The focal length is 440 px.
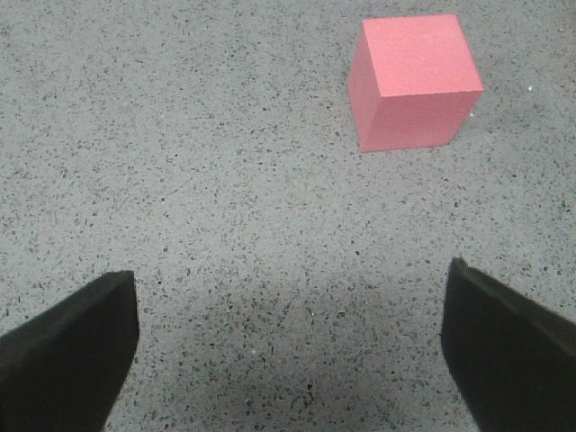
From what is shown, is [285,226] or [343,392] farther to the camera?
[285,226]

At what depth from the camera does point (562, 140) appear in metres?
0.304

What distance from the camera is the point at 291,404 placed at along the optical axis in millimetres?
226

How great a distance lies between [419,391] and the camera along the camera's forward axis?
0.757ft

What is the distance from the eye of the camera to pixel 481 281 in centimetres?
9.4

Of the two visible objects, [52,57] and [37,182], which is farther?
[52,57]

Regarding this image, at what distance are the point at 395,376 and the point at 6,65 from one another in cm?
32.8

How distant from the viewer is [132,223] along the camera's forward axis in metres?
0.266

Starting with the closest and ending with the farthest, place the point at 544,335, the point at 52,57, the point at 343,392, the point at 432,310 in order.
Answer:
the point at 544,335, the point at 343,392, the point at 432,310, the point at 52,57

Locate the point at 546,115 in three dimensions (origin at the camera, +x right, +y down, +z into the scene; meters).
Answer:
(0.181, -0.056, 0.313)

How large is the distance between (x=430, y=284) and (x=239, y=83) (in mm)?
186

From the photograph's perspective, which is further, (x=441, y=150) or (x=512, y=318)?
(x=441, y=150)

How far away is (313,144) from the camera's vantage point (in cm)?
29.6

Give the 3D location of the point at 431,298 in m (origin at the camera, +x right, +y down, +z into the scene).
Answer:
(0.081, 0.058, 0.253)

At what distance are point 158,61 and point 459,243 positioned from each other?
0.788 ft

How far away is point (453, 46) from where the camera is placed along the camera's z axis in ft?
0.858

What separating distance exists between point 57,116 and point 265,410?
0.228 meters

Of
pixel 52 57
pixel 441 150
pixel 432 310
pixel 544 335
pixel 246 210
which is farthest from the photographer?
pixel 52 57

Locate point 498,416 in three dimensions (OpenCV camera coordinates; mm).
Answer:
(40, 42, 85)

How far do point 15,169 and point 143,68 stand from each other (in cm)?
10.8

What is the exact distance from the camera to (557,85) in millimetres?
325

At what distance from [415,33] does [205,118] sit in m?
0.144

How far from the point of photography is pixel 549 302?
25.4 centimetres
